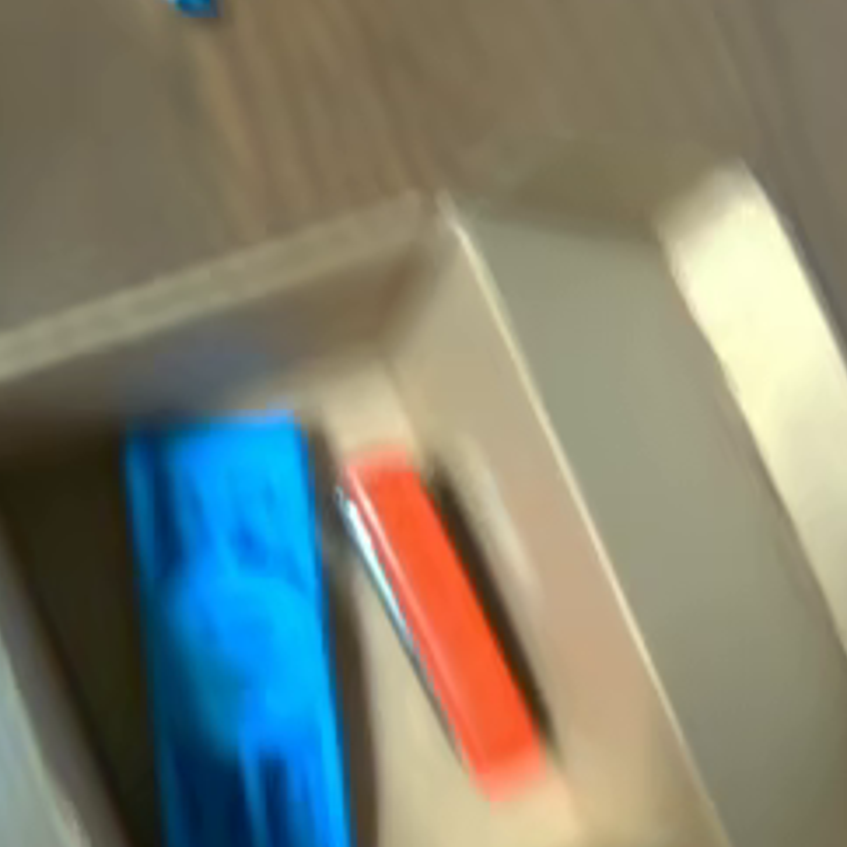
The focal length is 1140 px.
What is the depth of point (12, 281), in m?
0.36
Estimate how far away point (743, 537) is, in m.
0.35
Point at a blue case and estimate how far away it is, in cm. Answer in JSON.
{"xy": [253, 796], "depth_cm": 32.8}
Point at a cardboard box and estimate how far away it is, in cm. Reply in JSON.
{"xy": [554, 327], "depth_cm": 30.6}
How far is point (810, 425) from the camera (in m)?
0.38
